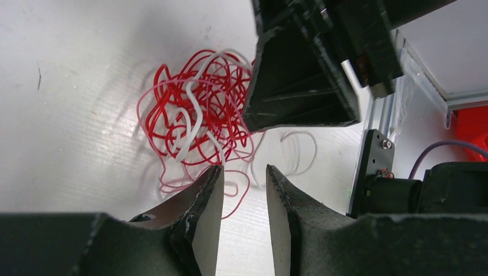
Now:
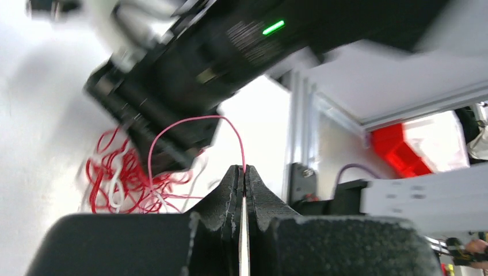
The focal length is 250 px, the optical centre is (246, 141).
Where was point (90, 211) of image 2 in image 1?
[146, 140]
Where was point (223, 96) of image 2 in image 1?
moved
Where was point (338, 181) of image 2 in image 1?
[413, 161]
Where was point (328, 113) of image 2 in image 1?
[415, 78]
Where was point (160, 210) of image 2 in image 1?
[225, 155]
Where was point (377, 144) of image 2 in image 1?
[460, 127]
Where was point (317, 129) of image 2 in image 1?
[401, 95]
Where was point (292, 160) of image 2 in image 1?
[370, 126]
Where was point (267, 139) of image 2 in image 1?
hidden
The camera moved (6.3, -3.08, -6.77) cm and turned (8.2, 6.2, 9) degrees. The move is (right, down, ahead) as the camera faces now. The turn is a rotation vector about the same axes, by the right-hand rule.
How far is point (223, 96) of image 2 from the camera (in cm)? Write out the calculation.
Same point in image 1: it moved, so can't triangulate
Depth by eye ≈ 18.7 cm
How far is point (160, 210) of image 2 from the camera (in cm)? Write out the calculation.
Same point in image 1: (225, 155)
Lens distortion: small
Without the rotation = (225, 155) rotated by (-8.2, -6.2, -9) degrees = (202, 197)
Shift in x = 202 − 160 = 42 px
Pixels from centre = 202 − 246 = -44 px
Depth = (focal length × move right − pixels from centre × move ahead) / shift = (250 × 6.3 − (-44) × (-6.77)) / 42 = (1575 − 297.88) / 42 = 1277.12 / 42 = 30.4 cm
